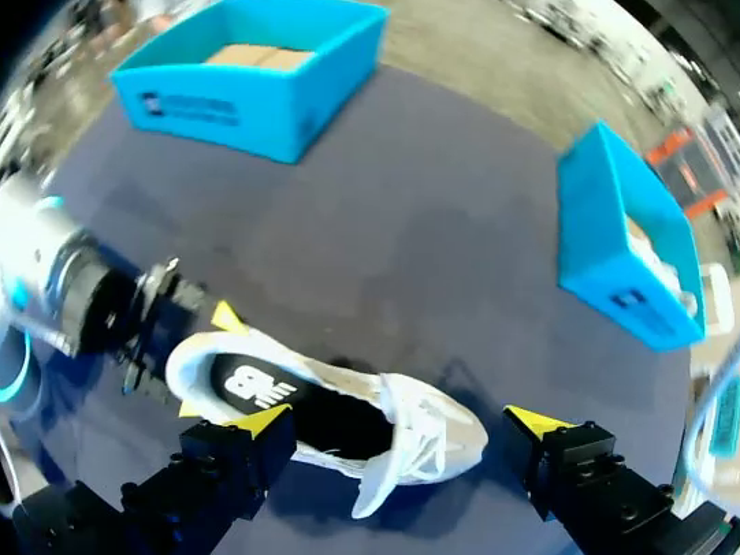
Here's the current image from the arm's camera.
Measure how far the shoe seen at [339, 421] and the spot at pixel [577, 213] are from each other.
roughly 44 cm
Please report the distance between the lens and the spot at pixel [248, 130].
roughly 31 cm
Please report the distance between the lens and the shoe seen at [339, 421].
roughly 24 cm
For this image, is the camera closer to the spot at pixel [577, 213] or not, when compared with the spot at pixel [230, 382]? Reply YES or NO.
NO
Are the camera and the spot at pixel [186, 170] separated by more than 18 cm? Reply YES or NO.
YES
